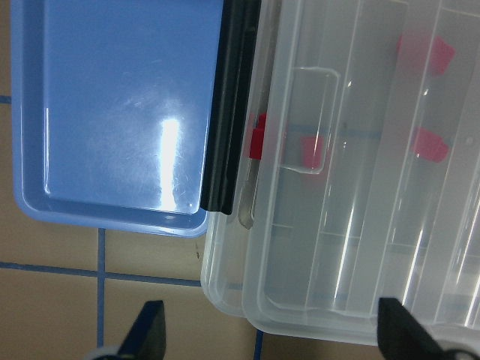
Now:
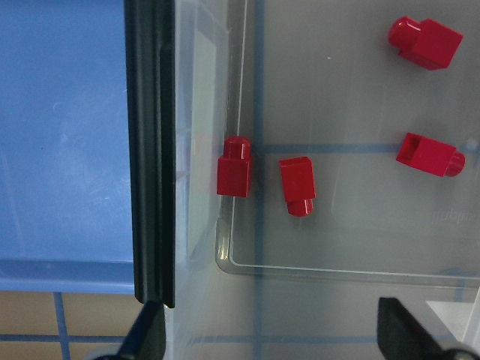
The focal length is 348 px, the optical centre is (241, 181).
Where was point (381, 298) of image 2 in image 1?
on the gripper
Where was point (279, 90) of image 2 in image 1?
[306, 80]
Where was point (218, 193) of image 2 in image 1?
[249, 156]
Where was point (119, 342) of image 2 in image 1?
[148, 281]
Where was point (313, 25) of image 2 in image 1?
[338, 31]
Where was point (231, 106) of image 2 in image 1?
[266, 89]
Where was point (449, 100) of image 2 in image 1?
[440, 102]
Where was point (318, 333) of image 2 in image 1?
[316, 287]
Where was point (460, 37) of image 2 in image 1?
[453, 52]
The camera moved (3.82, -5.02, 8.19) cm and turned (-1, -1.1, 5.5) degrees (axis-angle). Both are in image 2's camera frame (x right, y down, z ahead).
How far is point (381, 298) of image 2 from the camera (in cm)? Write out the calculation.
Same point in image 1: it moves with the camera, so can't triangulate
Depth by eye ≈ 14.1 cm
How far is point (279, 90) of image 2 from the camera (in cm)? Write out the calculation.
Same point in image 1: (306, 80)
Lens distortion: small
Without the rotation = (306, 80) rotated by (1, 1.1, -5.5) degrees = (303, 67)
Parallax in x = 303 - 279 = 24 px
Pixels from centre = 303 - 241 = 62 px
Depth = (focal length · move right - pixels from centre · move ahead) / parallax = (348 · 3.82 - 62 · 8.19) / 24 = (1329.36 - 507.78) / 24 = 821.58 / 24 = 34.2 cm
